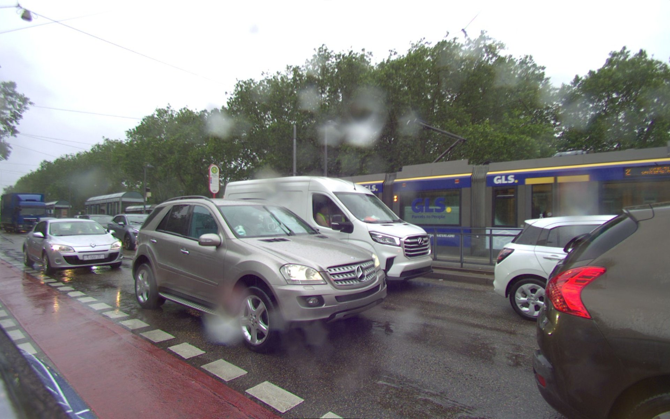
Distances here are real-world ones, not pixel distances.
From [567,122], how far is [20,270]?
51556mm

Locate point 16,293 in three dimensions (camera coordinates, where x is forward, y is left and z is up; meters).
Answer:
(6.75, 6.07, -1.60)

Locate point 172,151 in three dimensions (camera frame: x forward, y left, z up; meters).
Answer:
(54.05, 24.48, 8.53)

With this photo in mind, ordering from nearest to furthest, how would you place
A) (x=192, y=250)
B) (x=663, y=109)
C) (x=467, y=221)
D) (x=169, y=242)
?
(x=192, y=250) → (x=169, y=242) → (x=467, y=221) → (x=663, y=109)

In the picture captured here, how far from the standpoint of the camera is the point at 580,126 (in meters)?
41.1

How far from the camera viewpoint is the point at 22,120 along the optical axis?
111 feet

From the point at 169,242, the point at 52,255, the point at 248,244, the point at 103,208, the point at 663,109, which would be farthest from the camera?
the point at 663,109

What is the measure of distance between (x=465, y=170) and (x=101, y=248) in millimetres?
11307

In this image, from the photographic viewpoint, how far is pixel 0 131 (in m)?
33.5

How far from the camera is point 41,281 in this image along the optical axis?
319 inches

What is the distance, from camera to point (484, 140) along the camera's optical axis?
2976 cm

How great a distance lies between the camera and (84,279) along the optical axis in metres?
8.67

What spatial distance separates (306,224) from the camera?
18.2ft

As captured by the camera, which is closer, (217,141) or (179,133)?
(217,141)

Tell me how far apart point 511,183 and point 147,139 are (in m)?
69.1

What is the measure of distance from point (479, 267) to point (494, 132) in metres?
31.4

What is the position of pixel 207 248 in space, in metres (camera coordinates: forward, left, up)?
(4.44, 1.56, -0.49)

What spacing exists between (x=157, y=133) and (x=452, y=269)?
65.8 m

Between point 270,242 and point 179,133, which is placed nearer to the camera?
point 270,242

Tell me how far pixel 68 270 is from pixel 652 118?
53872mm

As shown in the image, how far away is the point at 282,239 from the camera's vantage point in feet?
14.1

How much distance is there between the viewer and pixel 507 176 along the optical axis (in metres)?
10.7

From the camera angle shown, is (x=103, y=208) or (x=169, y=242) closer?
(x=169, y=242)
